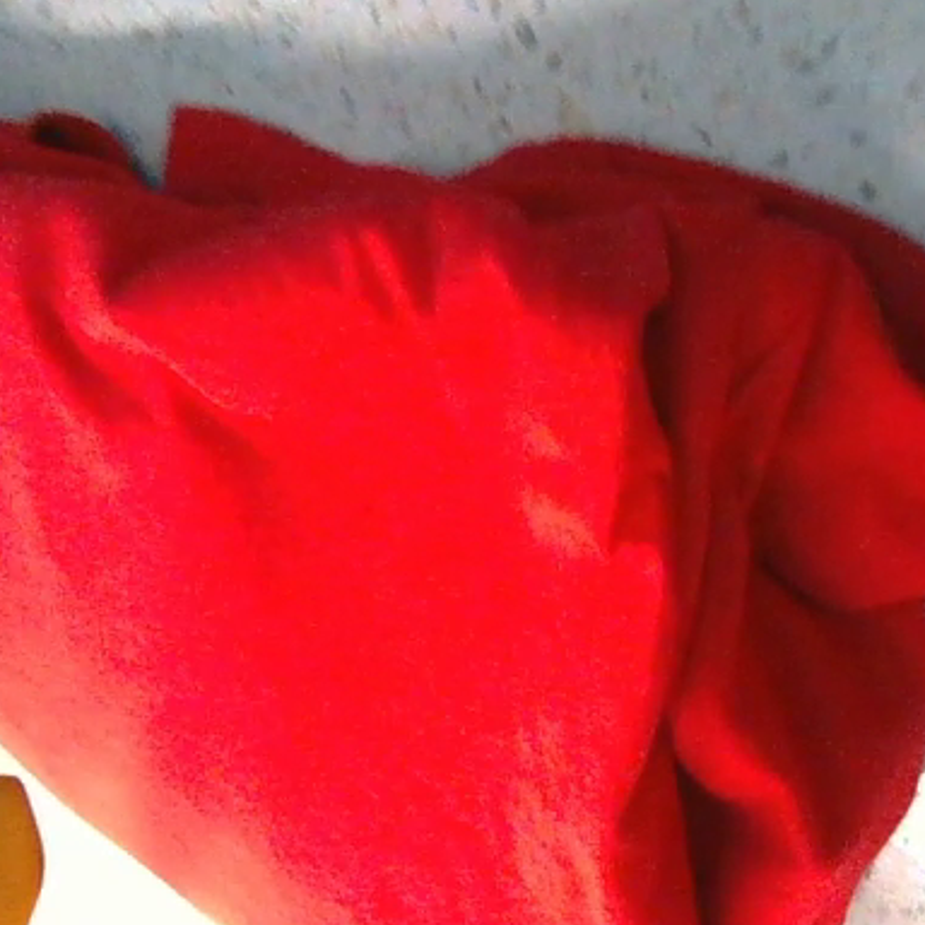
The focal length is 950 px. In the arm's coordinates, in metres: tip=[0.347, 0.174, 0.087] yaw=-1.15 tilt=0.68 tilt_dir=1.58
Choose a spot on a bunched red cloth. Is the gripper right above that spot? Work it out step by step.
Bunched red cloth: pixel (364, 586)
Going straight down, the gripper lands at: (682, 683)
Offset right in the picture ≈ -0.055 m
Offset up in the picture ≈ 0.004 m
Picture right, in the arm's axes = (cos(yaw), sin(yaw)) = (cos(-1.15), sin(-1.15)) = (0.408, -0.913)
Picture up, in the arm's axes = (-sin(yaw), cos(yaw)) = (0.913, 0.408)
Move = offset right × picture right + offset up × picture up = -0.055 × (0.408, -0.913) + 0.004 × (0.913, 0.408) = (-0.019, 0.052) m
Goal = tip + move = (0.347, 0.174) + (-0.019, 0.052) = (0.328, 0.226) m
Distance to move = √((-0.019)² + 0.052²) = 0.055 m
Lined up (within 0.02 m)? 0.055 ≥ 0.02, so no
